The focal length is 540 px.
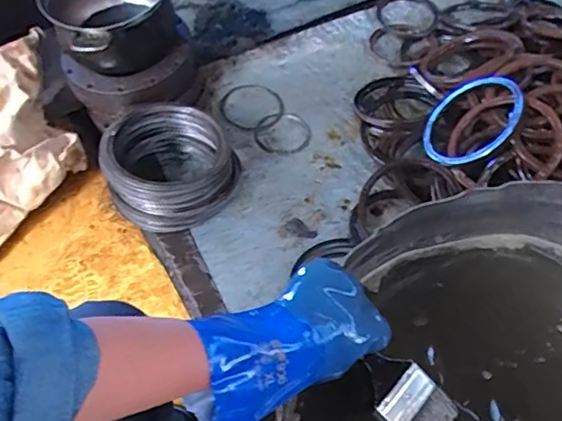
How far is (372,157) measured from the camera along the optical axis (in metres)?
1.155

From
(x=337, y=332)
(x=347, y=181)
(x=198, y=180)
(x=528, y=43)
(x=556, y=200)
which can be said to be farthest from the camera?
(x=528, y=43)

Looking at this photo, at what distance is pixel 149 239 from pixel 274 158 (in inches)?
12.78

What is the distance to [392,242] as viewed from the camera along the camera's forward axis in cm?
64.5

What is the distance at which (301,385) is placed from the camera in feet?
1.471

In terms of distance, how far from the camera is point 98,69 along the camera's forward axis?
1.156 meters

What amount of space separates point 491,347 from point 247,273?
486 mm

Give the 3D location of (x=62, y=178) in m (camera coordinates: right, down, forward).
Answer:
(-0.455, -0.065, 1.144)

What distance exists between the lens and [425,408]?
49.9cm

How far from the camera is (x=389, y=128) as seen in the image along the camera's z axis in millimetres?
1177

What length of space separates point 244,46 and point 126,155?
486 millimetres

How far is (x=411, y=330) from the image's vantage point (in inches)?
25.58

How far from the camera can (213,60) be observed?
1.391 metres

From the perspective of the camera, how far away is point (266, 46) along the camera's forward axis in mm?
1408

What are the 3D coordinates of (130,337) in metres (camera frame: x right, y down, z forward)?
(-0.101, 0.086, 0.363)

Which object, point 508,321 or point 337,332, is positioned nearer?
point 337,332

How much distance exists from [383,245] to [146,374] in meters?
0.358

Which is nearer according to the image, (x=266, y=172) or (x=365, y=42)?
(x=266, y=172)

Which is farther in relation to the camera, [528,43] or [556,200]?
[528,43]

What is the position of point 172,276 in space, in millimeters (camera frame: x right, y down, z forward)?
(-203, 124, 1010)

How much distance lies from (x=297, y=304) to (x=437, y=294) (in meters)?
0.259

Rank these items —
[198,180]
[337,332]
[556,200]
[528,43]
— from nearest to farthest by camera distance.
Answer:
[337,332] → [556,200] → [198,180] → [528,43]

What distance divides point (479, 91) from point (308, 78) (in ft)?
1.482
